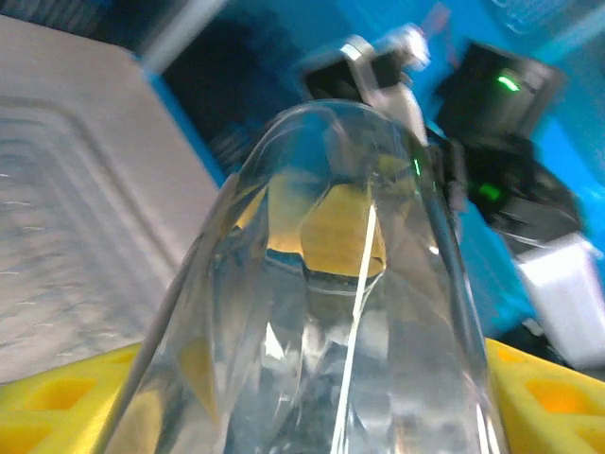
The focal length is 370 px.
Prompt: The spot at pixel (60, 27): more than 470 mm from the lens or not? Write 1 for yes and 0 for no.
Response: 1

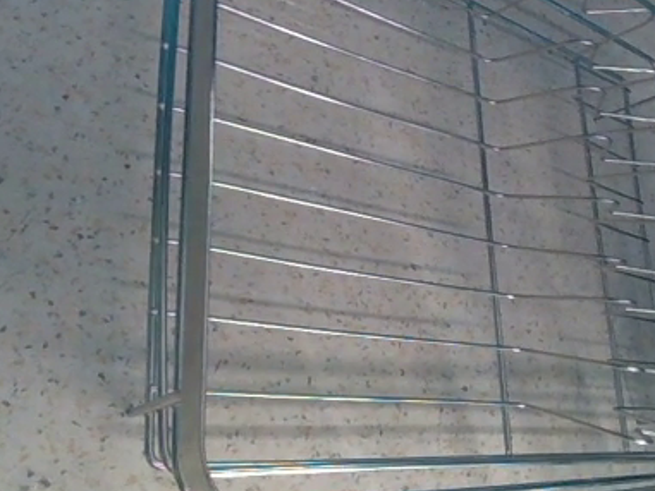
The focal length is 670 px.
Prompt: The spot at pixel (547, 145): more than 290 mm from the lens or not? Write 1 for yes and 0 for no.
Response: 1

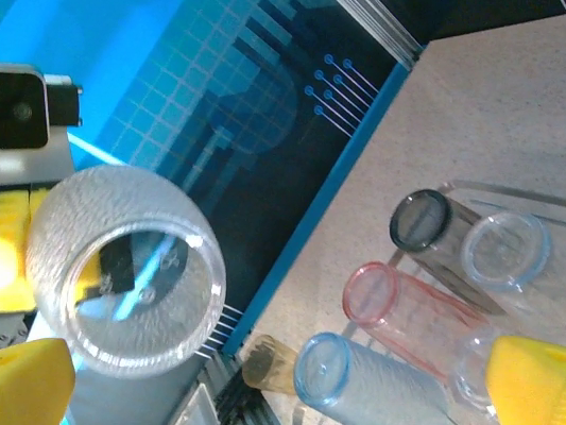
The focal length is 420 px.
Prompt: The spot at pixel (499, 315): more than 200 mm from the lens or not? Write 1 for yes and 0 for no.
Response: 1

